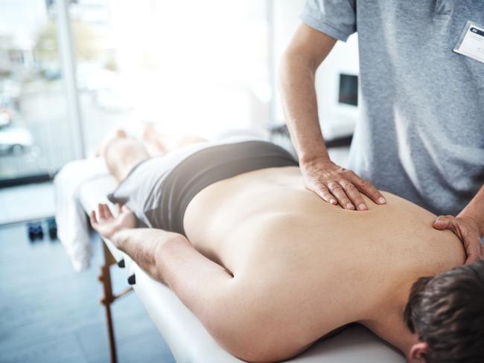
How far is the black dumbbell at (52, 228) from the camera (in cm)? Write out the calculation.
Edge pixels: (51, 217), (53, 240)
Actual span ~ 17.6 cm
Apparent span = sqrt((53 - 51)**2 + (240 - 217)**2) = 23 px
Focal length ~ 460 px
Distance from the camera = focal length * actual span / apparent span = 460 * 17.6 / 23 = 352.0 cm
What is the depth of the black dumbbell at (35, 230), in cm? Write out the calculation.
Edge pixels: (35, 221), (35, 241)
Actual span ~ 15.3 cm
Apparent span = 241 - 221 = 20 px
Distance from the camera = focal length * actual span / apparent span = 460 * 15.3 / 20 = 351.9 cm
